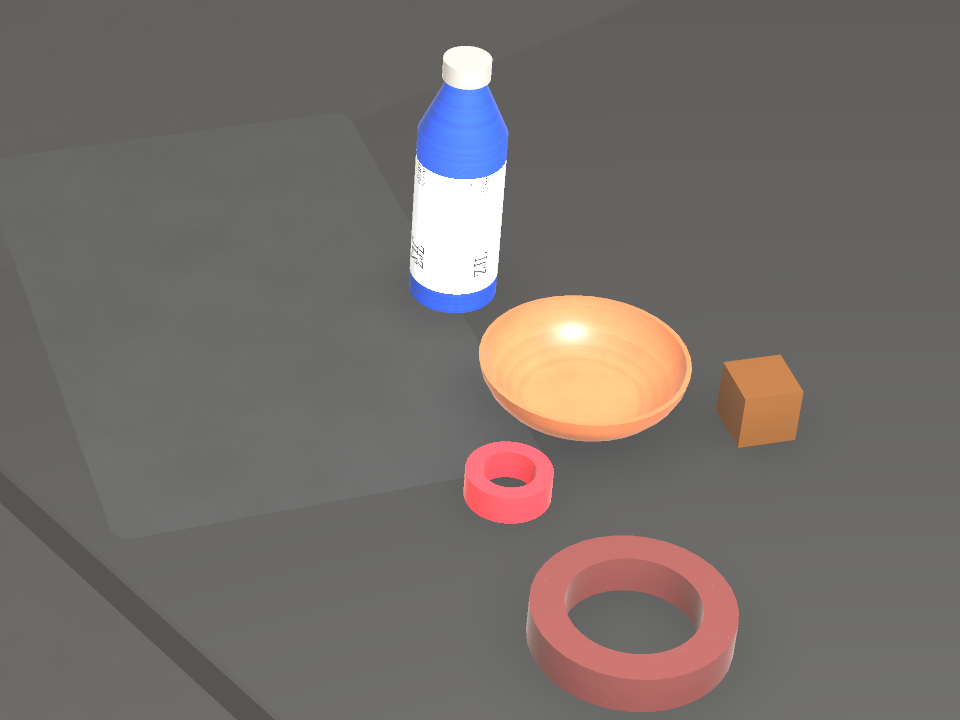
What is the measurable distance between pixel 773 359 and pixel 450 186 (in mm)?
225

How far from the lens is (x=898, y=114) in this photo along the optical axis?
184.7 centimetres

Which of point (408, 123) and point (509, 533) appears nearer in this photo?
point (509, 533)

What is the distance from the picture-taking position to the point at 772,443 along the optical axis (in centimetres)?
153.5

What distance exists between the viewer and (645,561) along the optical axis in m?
1.408

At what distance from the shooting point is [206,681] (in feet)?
4.504

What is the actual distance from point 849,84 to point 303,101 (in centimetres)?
138.2

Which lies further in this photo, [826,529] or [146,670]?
[146,670]

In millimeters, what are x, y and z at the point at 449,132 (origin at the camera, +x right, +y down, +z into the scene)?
(-19, -139, 1545)

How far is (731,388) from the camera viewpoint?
152.7cm

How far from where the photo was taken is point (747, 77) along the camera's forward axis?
1876 millimetres

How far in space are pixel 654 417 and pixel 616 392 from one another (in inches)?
2.62

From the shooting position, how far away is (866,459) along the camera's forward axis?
152.8 cm

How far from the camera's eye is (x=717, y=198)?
1744 mm

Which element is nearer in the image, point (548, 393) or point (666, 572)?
point (666, 572)

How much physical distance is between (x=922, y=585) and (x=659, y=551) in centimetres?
15.6

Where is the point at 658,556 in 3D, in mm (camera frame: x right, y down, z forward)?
(100, 110, 1410)
